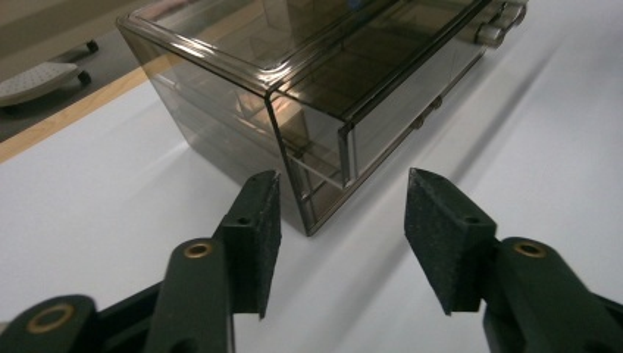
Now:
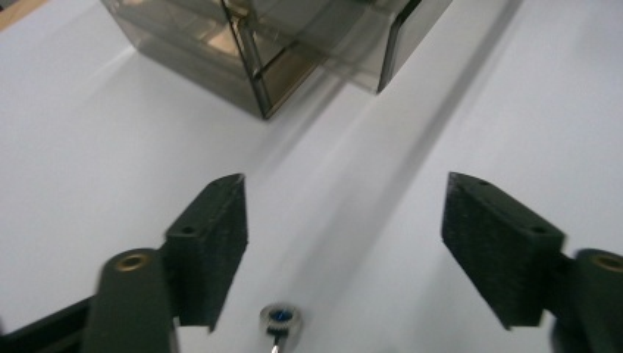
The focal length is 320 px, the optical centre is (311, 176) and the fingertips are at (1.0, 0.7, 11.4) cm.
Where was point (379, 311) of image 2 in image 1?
out of view
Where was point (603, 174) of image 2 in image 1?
out of view
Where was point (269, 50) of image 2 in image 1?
[318, 179]
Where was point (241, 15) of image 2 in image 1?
[299, 145]
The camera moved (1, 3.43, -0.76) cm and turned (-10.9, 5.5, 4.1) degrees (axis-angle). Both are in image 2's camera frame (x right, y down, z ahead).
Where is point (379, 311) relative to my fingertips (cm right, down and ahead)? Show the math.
In image 1: out of view, so can't triangulate
Depth by eye ≈ 14.7 cm
Right of the camera = (x - centre x) · depth / focal length = (379 - 311) · 14.7 / 320 = 3.1 cm
Down from the camera = (y - centre y) · depth / focal length = (311 - 176) · 14.7 / 320 = 6.2 cm
From the fingertips = (right, down, depth) - fingertips = (3.1, 6.2, 14.7) - (1.0, 0.7, 11.4) = (2.1, 5.5, 3.3) cm
Between the fingers? no
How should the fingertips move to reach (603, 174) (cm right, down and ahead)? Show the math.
In image 1: out of view, so can't triangulate
Depth by eye ≈ 16.9 cm
Right of the camera ≈ 15.6 cm
Down from the camera ≈ -0.1 cm
From the fingertips = (right, down, depth) - fingertips = (15.6, -0.1, 16.9) - (1.0, 0.7, 11.4) = (14.6, -0.8, 5.5) cm
Between the fingers? no
